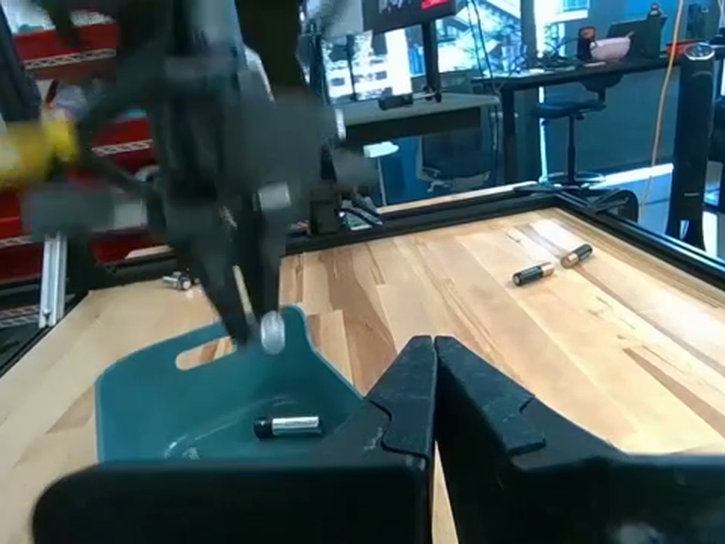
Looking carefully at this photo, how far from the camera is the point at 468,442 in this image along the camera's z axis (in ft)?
0.243

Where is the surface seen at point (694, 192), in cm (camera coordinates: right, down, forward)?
(151.8, -36.3, 214.9)

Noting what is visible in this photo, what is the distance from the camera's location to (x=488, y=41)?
3315 mm

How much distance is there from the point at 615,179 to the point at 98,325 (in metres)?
3.605

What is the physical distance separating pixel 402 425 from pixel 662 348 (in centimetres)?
40.0

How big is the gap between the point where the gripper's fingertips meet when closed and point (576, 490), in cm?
6.7

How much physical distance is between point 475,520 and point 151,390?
31.6cm

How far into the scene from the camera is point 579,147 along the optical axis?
346.9 cm

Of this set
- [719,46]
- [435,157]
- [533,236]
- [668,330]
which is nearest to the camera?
[668,330]

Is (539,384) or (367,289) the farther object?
(367,289)

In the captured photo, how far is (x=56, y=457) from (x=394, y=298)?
33.9cm

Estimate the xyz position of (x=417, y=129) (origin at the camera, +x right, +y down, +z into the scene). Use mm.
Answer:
(133, -339, 1161)

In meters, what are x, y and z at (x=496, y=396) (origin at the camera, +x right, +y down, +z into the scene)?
(0.021, 0.019, 0.074)

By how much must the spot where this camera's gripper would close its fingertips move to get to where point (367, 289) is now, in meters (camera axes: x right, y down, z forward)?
(-0.009, 0.002, 0.482)

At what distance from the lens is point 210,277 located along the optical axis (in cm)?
25.2

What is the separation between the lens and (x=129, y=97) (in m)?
0.236

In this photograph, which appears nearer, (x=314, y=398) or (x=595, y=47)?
(x=314, y=398)

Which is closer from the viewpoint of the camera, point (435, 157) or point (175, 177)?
point (175, 177)

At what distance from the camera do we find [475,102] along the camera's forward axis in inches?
46.37

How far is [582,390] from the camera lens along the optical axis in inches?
13.95

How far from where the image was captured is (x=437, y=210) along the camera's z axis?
81.7cm

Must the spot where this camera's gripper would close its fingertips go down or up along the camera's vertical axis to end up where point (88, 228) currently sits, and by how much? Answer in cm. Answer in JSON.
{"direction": "up", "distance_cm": 3.7}

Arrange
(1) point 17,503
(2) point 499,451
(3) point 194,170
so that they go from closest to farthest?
(2) point 499,451 → (3) point 194,170 → (1) point 17,503

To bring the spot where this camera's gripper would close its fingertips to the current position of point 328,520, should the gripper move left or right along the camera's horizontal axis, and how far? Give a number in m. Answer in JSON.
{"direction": "left", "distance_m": 0.019}

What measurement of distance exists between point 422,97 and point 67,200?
1.134 metres

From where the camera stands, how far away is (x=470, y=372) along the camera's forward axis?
8.4cm

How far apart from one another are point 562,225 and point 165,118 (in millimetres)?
587
